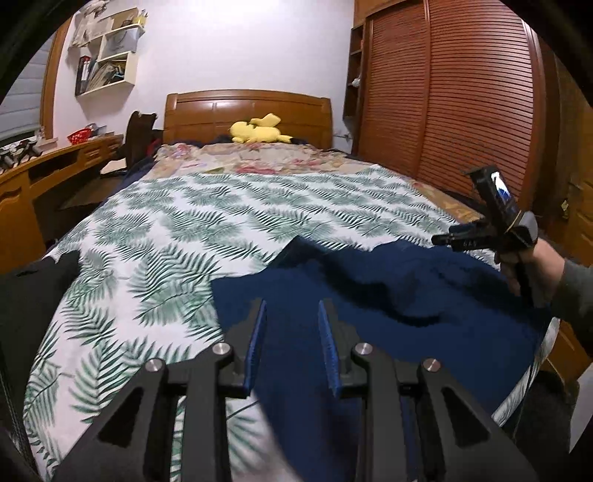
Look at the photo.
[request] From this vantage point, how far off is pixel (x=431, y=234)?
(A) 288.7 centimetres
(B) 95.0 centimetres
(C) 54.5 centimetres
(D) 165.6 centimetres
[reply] C
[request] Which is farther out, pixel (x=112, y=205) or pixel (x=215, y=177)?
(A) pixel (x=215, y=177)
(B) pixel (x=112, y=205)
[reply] A
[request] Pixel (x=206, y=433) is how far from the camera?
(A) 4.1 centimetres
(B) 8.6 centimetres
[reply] A
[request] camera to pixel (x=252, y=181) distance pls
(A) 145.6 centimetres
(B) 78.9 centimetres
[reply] B
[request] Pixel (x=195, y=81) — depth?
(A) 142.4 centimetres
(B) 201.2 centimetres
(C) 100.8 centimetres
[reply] A
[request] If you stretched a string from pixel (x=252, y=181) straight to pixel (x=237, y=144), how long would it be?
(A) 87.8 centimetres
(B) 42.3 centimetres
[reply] A
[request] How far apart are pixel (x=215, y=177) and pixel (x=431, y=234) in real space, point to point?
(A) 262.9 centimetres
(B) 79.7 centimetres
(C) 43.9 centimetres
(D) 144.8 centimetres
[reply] B
